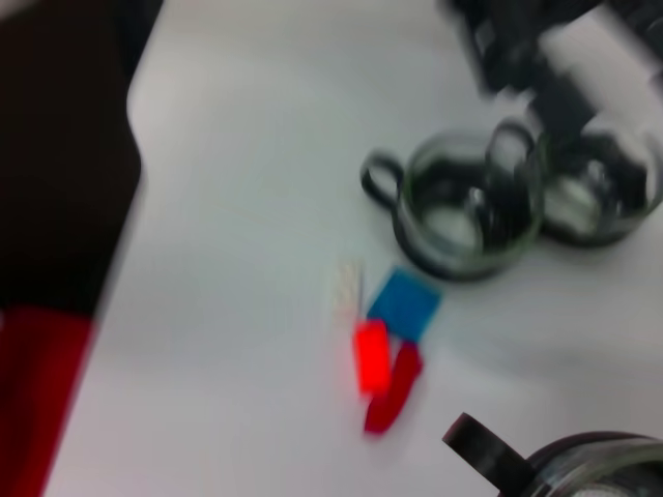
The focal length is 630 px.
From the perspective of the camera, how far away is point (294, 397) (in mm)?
337

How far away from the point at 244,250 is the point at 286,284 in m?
0.033

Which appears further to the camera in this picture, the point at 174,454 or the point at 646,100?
the point at 646,100

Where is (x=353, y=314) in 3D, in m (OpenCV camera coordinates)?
(0.009, 0.036, 0.360)

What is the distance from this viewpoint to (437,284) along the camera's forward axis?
0.374 meters

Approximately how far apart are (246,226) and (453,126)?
15.7 centimetres

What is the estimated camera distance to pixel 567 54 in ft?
1.510

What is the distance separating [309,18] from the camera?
0.452 meters

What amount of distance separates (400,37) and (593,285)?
21.7 centimetres

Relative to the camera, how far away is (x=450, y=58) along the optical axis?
44.8 centimetres

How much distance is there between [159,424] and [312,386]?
0.081 metres

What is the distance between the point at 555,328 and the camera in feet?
1.213

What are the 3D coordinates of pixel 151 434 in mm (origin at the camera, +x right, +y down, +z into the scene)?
(-94, 92, 321)

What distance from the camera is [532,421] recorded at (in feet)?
1.131

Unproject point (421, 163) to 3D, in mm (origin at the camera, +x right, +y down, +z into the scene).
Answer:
(50, -54, 380)

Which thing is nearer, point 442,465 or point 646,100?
point 442,465

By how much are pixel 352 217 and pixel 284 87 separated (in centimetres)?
10.8

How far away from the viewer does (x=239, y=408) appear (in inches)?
13.04

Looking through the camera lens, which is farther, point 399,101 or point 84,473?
point 399,101

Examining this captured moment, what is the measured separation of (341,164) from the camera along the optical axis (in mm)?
404

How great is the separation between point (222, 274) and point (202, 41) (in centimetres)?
17.5
